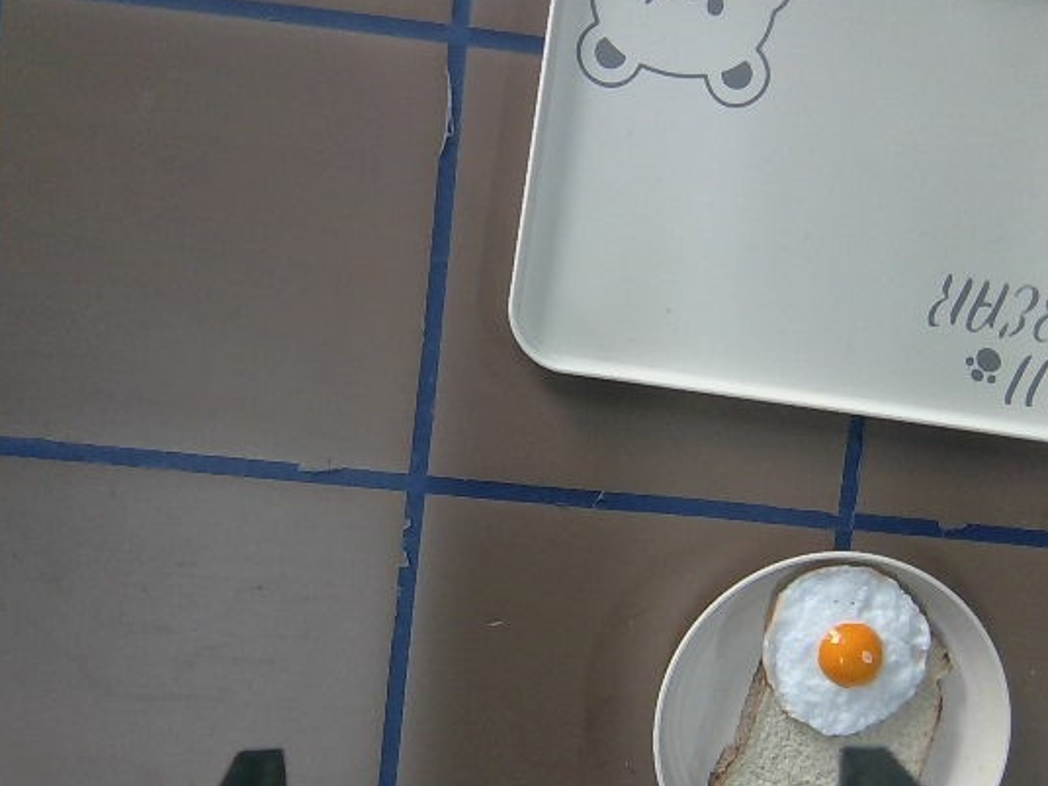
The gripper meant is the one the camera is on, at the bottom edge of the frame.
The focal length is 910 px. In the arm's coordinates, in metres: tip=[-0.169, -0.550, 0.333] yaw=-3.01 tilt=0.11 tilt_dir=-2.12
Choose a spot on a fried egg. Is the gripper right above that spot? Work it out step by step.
Fried egg: pixel (845, 644)
Going straight down, the gripper lands at: (469, 537)
Gap right in the picture ≈ 0.195 m
Gap up in the picture ≈ -0.059 m
Picture right, in the arm's axes = (cos(yaw), sin(yaw)) = (cos(-3.01), sin(-3.01)) = (-0.991, -0.131)
Picture up, in the arm's axes = (-sin(yaw), cos(yaw)) = (0.131, -0.991)
Move = gap right * picture right + gap up * picture up = 0.195 * (-0.991, -0.131) + (-0.059) * (0.131, -0.991) = (-0.201, 0.033) m
New position = tip + move = (-0.169, -0.550) + (-0.201, 0.033) = (-0.370, -0.517) m
Distance to move = sqrt((-0.201)^2 + 0.033^2) = 0.204 m
Lined up (within 0.02 m)? 0.204 >= 0.02, so no
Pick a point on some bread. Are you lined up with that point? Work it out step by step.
Bread: pixel (777, 775)
Going straight down, the gripper lands at: (469, 537)
Gap right in the picture ≈ 0.164 m
Gap up in the picture ≈ -0.135 m
Picture right, in the arm's axes = (cos(yaw), sin(yaw)) = (cos(-3.01), sin(-3.01)) = (-0.991, -0.131)
Picture up, in the arm's axes = (-sin(yaw), cos(yaw)) = (0.131, -0.991)
Move = gap right * picture right + gap up * picture up = 0.164 * (-0.991, -0.131) + (-0.135) * (0.131, -0.991) = (-0.180, 0.112) m
New position = tip + move = (-0.169, -0.550) + (-0.180, 0.112) = (-0.349, -0.438) m
Distance to move = sqrt((-0.180)^2 + 0.112^2) = 0.212 m
Lined up (within 0.02 m)? 0.212 >= 0.02, so no
